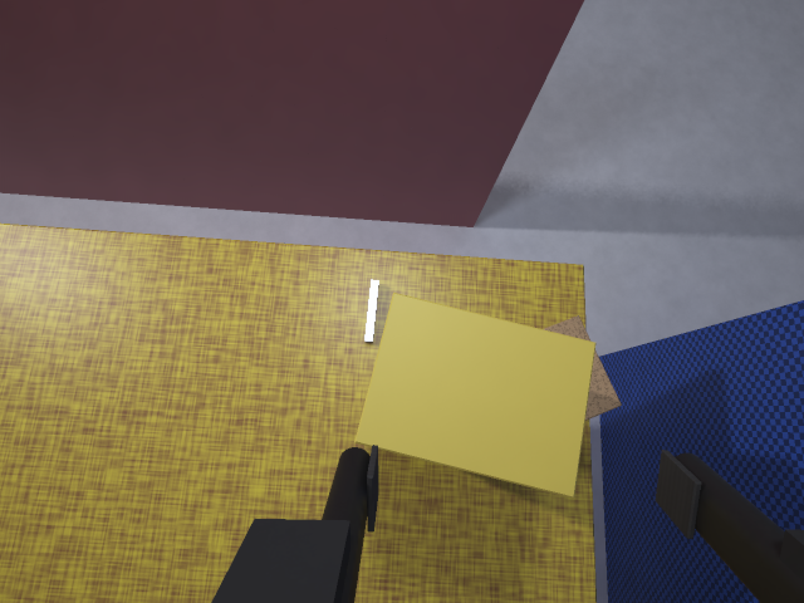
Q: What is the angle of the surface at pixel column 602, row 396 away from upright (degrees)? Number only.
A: 90
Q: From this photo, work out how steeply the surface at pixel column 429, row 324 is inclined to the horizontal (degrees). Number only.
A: 0
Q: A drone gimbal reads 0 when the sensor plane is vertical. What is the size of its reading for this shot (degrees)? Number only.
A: 76
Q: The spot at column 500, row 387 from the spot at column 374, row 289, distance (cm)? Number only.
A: 27.1
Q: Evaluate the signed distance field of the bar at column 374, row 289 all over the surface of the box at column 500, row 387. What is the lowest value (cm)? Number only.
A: 1.9
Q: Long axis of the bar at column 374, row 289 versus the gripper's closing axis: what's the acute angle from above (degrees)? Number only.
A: 86
